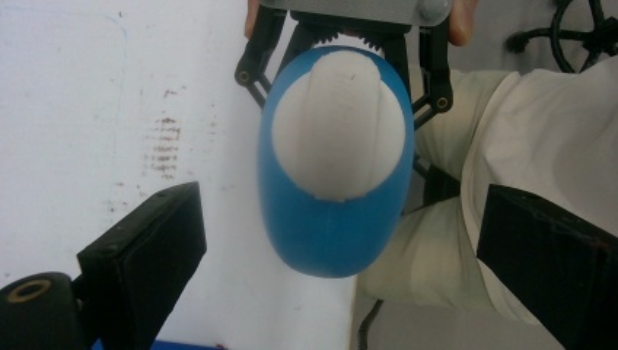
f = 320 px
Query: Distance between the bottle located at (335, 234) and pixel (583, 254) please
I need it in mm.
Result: 57 millimeters
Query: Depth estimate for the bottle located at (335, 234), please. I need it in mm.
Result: Around 95 millimeters.
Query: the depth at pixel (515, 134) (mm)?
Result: About 427 millimeters from the camera.
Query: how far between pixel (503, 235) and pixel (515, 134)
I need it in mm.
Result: I'd say 416 millimeters.
